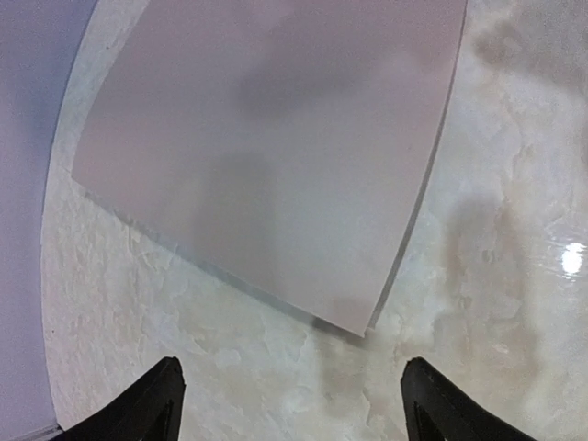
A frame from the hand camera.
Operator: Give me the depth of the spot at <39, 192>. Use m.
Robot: 0.347 meters.
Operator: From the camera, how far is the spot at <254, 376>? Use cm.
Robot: 19.9 centimeters.
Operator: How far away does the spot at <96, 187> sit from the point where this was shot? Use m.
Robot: 0.277 meters.
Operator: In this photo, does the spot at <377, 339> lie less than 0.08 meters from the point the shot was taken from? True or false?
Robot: False.
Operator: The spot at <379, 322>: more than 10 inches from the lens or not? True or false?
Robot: False.
